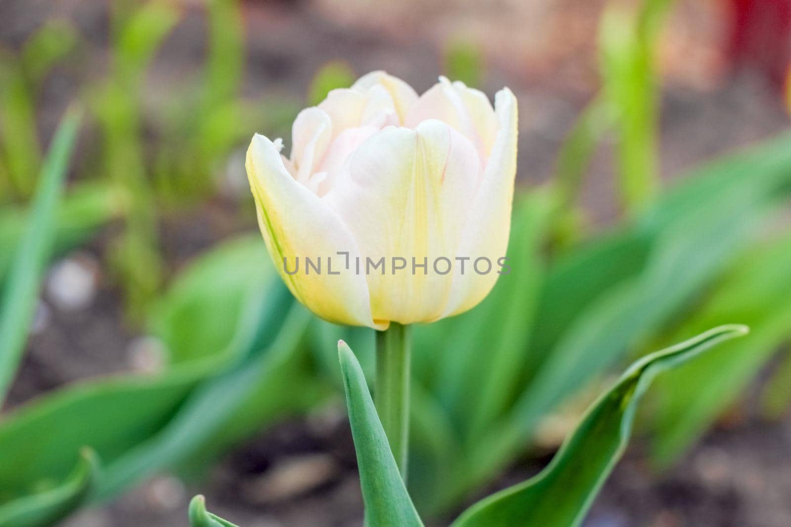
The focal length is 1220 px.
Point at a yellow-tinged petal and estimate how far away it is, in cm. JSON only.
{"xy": [490, 211], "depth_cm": 27.7}
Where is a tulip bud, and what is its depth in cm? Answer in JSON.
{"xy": [391, 200], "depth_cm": 27.8}
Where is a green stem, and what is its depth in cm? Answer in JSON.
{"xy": [394, 388], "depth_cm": 29.3}
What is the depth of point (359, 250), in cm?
27.9
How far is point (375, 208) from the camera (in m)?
0.278
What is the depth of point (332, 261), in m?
0.275
